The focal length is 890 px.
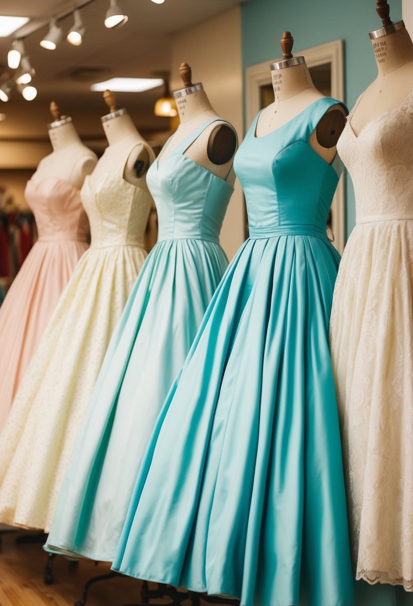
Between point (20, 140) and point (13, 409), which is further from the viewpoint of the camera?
point (20, 140)

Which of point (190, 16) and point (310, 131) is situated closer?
point (310, 131)

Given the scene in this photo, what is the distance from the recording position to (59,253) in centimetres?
380

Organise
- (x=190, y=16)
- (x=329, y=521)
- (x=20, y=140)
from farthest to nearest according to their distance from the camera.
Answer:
1. (x=20, y=140)
2. (x=190, y=16)
3. (x=329, y=521)

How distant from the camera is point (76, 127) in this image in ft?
17.4

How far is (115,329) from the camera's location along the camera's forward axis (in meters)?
3.12

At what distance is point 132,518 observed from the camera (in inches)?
95.9

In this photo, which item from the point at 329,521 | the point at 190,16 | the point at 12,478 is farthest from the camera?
the point at 190,16

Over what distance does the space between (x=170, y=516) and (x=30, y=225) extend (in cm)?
331

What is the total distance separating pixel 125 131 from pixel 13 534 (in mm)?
1954

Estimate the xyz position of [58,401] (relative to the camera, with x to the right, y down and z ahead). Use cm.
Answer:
(-54, 36, 322)

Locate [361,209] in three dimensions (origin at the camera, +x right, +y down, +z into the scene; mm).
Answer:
(409, -246, 2335)

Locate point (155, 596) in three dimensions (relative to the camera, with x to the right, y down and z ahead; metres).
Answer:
(-0.17, 0.99, 2.96)

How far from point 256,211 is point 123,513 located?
1.00 meters

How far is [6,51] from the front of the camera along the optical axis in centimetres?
488

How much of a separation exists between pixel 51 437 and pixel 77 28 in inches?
65.5

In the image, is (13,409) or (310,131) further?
(13,409)

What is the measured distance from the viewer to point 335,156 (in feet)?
8.30

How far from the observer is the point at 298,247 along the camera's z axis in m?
2.46

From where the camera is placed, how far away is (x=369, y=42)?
343 cm

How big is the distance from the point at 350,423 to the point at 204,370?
0.47 meters

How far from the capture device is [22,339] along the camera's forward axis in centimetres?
375

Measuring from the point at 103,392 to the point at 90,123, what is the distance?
8.99ft
